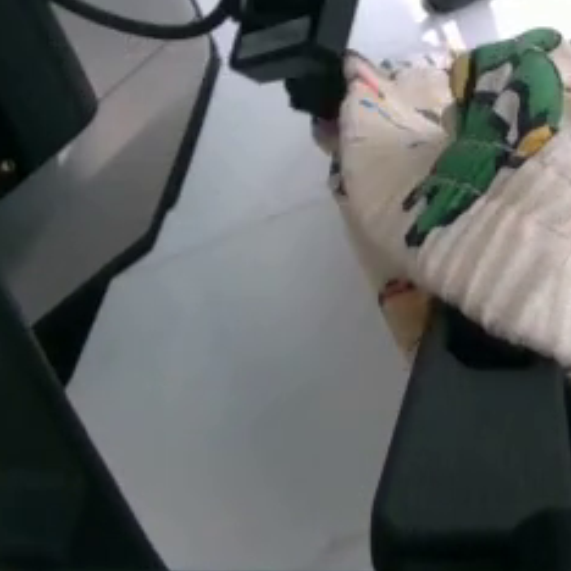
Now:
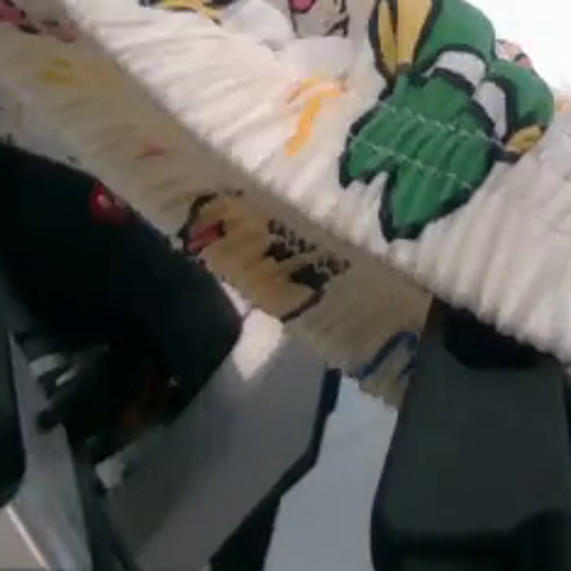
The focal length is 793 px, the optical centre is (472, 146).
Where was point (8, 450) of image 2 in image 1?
out of view
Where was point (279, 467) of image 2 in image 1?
[111, 251]
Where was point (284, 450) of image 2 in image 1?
[118, 237]
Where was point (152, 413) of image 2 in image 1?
out of view
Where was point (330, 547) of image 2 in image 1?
[137, 358]
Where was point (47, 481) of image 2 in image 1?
out of view
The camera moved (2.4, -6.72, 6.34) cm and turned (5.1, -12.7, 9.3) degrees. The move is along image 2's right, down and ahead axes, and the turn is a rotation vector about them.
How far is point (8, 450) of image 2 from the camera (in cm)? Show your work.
Same point in image 1: out of view, so can't triangulate
Estimated depth ≈ 33.9 cm
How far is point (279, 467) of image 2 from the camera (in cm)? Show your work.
Same point in image 1: (111, 251)
Lens distortion: small
With the camera's turn undone = (111, 251) rotated by (-5.1, 12.7, -9.3) degrees = (327, 355)
Parallax in y = 355 - 467 = -112 px
Pixels from centre = 355 - 146 = 209 px
Depth = (focal length · move down - pixels from centre · move ahead) / parallax = (793 · (-6.72) - 209 · 6.34) / (-112) = (-5328.96 - 1325.06) / (-112) = -6654.02 / (-112) = 59.4 cm
